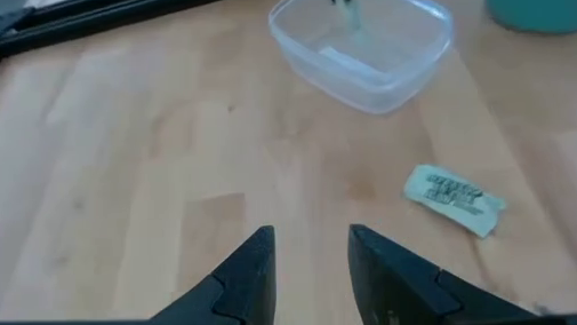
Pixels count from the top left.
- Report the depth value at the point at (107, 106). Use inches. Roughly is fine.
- Roughly 15 in from the viewpoint.
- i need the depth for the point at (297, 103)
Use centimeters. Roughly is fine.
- Estimated at 32 cm.
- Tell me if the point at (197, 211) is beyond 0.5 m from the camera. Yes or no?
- no
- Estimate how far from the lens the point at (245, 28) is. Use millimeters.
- 403 mm.
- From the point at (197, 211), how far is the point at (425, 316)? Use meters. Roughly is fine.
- Around 0.23 m.
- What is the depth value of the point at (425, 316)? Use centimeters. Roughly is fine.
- It's 6 cm away.
